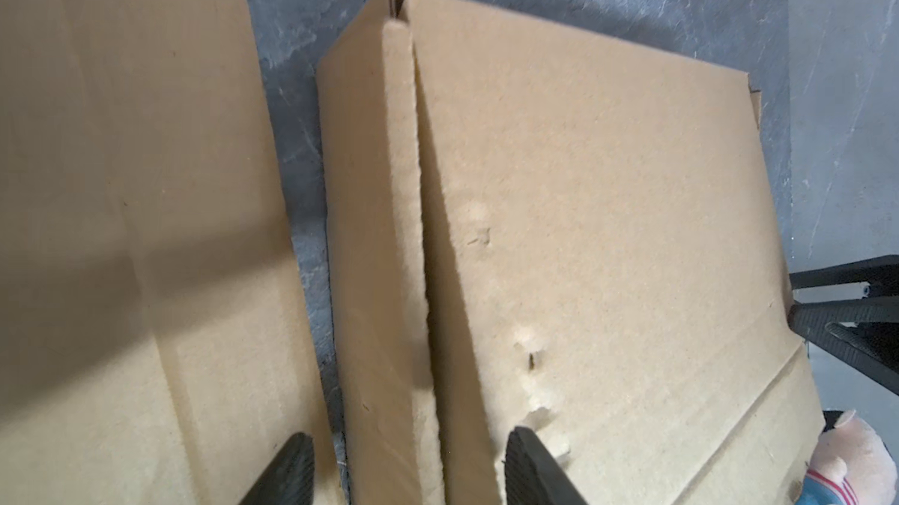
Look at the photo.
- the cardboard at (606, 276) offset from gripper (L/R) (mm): 69 right
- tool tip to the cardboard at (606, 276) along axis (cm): 5.6
